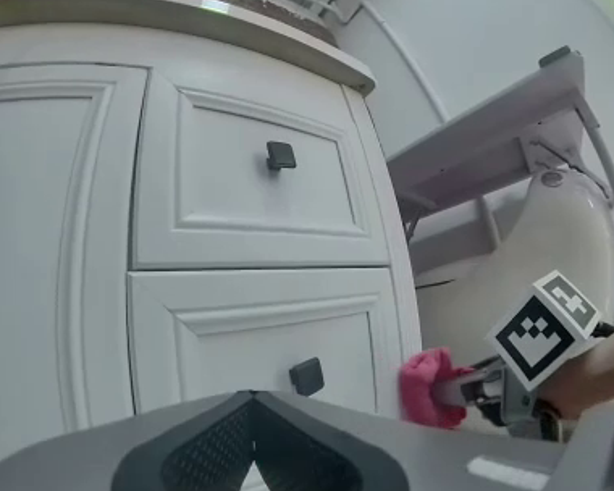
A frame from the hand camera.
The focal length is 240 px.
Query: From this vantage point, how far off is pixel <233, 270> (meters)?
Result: 0.192 m.
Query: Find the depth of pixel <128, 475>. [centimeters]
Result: 3.3 cm.
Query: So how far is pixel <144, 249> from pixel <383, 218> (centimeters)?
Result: 29.2 cm.
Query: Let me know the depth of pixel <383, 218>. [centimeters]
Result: 33.9 cm.
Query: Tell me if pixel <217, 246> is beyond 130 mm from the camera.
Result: Yes.
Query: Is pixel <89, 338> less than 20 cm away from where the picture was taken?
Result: Yes.
